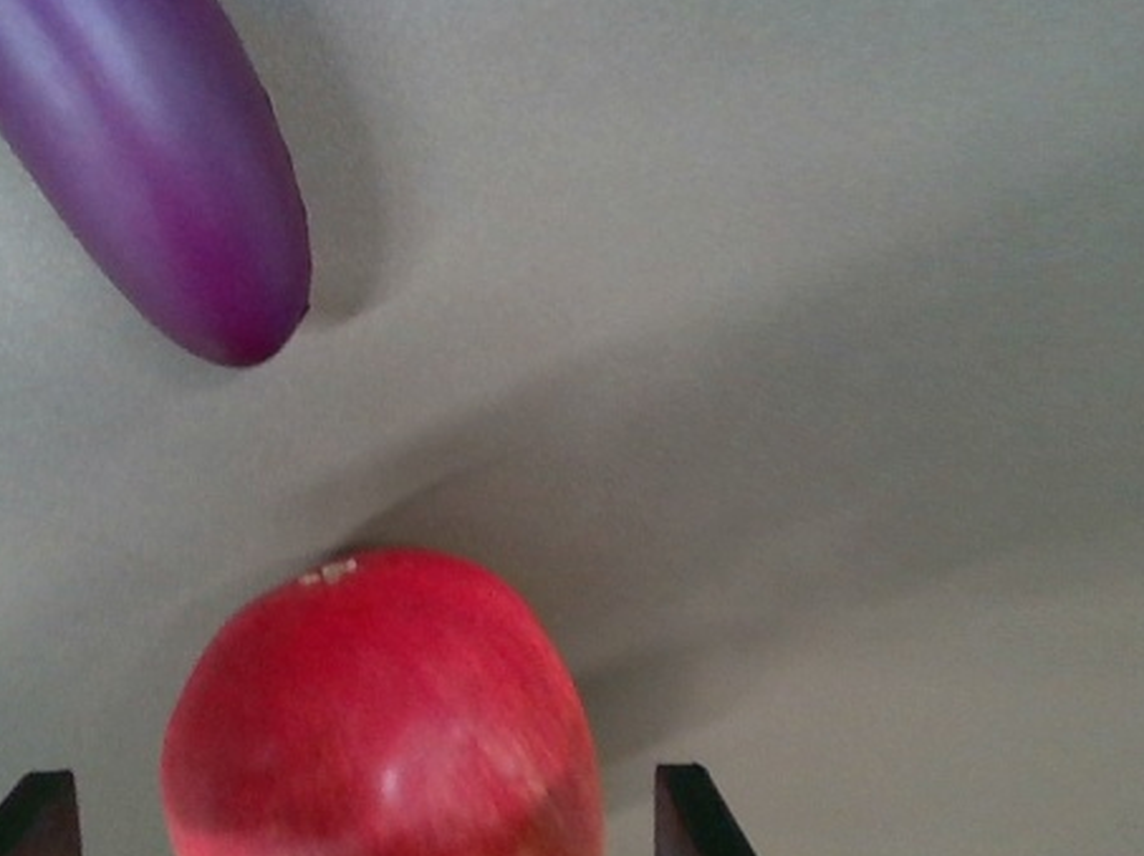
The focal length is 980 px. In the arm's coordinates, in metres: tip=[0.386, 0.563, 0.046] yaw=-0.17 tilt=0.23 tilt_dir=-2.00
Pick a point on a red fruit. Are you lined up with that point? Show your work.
Red fruit: at (385, 784)
Where the gripper would land: (368, 783)
Gap right in the image: about 0.005 m
Gap up in the image: about 0.017 m
Image right, in the arm's axes = (cos(yaw), sin(yaw)) = (cos(-0.17), sin(-0.17)) = (0.986, -0.169)
Image up, in the arm's axes = (-sin(yaw), cos(yaw)) = (0.169, 0.986)
Move = gap right * image right + gap up * image up = 0.005 * (0.986, -0.169) + 0.017 * (0.169, 0.986) = (0.008, 0.016) m
New position = tip + move = (0.386, 0.563) + (0.008, 0.016) = (0.394, 0.579) m
Length of the move = sqrt(0.008^2 + 0.016^2) = 0.018 m
Lined up (within 0.02 m)? 0.018 < 0.02, so yes
